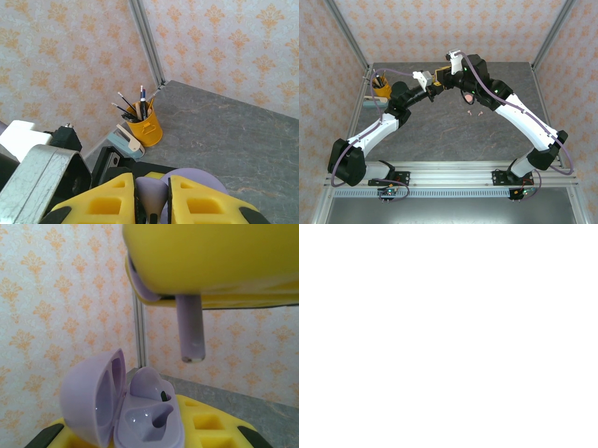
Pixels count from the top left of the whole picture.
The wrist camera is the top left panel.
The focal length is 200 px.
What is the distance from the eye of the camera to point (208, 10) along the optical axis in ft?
1.767

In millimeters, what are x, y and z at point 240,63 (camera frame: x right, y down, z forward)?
(267, -144, 574)

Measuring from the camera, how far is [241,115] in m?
0.625

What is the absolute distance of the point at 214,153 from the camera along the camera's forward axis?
560mm

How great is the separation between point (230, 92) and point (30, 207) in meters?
0.689

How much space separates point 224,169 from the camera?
51.8 cm

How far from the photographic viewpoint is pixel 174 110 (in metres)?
0.729

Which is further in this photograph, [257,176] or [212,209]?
[257,176]

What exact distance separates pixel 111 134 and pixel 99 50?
0.938 feet

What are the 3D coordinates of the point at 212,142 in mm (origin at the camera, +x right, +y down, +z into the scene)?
(189, 89, 587)

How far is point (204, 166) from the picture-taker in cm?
54.1

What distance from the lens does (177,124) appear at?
2.225 feet

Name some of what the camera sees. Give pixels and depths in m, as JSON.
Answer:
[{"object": "yellow pencil cup", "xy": [145, 124], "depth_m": 0.574}, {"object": "frame post", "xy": [145, 35], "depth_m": 0.758}, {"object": "blue-and-cream stapler", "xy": [126, 140], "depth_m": 0.659}]

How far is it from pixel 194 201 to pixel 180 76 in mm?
773

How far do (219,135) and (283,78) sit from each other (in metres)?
0.230

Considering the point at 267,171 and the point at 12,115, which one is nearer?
the point at 267,171

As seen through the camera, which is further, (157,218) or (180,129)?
(180,129)

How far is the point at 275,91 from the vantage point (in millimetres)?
552
